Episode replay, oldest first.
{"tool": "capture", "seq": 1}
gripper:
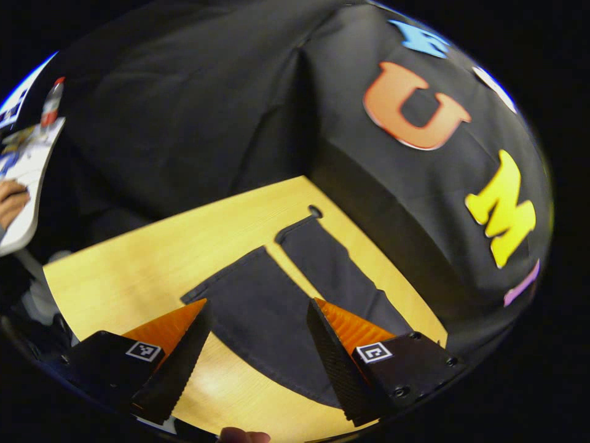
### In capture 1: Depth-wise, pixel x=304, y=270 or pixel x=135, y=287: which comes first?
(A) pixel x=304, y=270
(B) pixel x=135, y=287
B

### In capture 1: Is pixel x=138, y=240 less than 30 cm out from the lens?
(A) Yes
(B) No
A

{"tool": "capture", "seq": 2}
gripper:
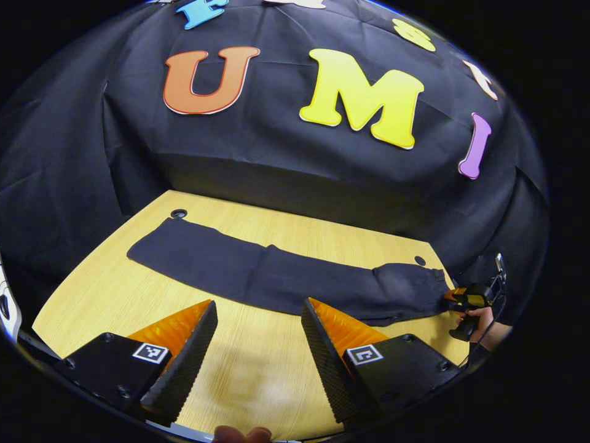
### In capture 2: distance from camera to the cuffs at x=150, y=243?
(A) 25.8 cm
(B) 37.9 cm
B

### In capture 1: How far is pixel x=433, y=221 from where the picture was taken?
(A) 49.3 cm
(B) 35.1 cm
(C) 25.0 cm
A

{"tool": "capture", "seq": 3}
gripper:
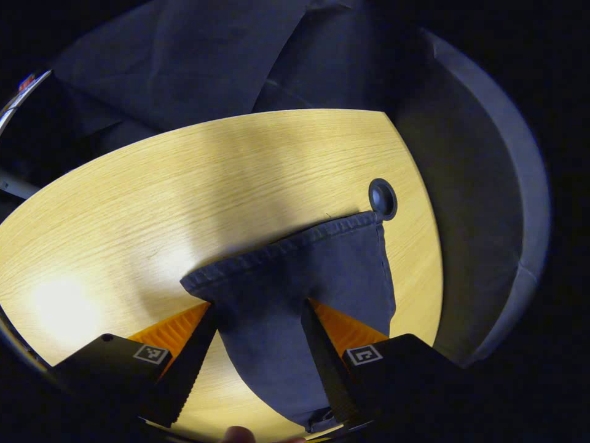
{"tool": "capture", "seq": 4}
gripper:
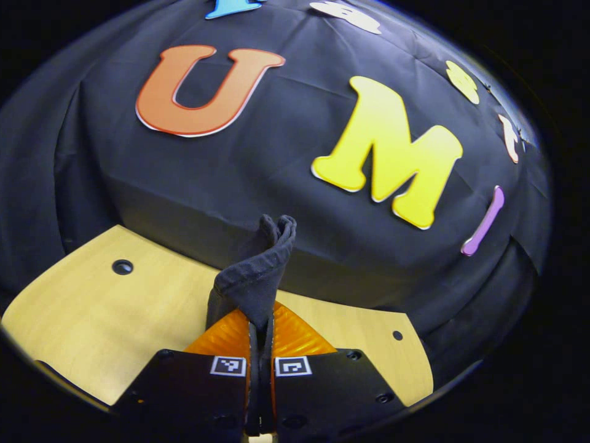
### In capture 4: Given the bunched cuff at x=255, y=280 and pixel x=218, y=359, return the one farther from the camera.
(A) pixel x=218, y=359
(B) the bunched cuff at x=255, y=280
B

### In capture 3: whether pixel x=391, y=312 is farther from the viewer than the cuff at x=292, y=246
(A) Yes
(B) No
A

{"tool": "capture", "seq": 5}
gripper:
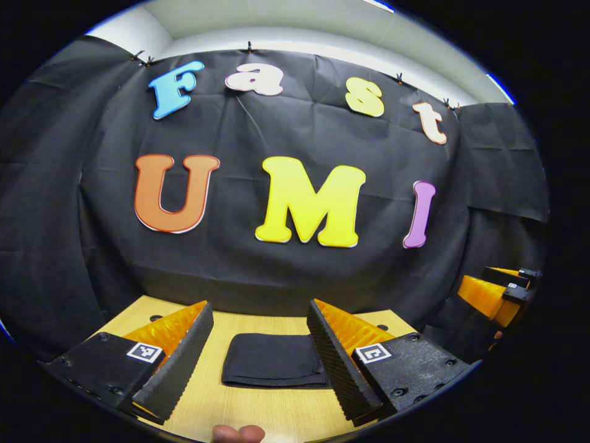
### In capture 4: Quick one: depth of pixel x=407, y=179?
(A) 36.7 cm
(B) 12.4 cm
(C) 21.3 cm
A

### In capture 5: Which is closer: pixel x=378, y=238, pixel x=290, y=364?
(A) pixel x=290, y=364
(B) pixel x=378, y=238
A

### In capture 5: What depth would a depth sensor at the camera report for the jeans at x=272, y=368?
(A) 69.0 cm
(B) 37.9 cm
B

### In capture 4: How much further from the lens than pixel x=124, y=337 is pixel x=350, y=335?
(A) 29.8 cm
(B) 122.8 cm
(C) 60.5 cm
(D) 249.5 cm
A

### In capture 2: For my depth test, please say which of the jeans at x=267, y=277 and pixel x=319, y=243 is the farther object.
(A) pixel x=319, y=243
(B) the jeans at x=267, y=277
A

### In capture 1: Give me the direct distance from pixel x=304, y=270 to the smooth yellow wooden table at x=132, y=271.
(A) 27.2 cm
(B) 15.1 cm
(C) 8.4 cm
A

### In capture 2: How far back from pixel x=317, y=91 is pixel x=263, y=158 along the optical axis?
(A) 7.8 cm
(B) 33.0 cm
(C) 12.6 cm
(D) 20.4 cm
C

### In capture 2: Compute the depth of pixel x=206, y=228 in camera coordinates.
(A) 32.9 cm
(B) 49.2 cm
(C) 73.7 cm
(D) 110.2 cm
B

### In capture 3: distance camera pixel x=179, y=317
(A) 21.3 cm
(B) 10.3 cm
B

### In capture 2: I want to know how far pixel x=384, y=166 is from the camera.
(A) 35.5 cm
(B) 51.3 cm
B

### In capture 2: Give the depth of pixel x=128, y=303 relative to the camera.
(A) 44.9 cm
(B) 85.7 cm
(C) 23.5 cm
C

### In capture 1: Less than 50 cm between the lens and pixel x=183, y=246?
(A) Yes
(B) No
A

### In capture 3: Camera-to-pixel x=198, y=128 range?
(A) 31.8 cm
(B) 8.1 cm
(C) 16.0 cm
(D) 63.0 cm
C

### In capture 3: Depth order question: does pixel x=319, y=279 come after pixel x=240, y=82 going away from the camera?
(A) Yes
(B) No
B

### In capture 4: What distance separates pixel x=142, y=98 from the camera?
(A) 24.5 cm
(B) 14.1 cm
A

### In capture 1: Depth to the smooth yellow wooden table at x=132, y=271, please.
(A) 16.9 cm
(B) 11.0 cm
A

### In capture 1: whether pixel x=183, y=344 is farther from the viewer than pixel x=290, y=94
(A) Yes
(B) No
B

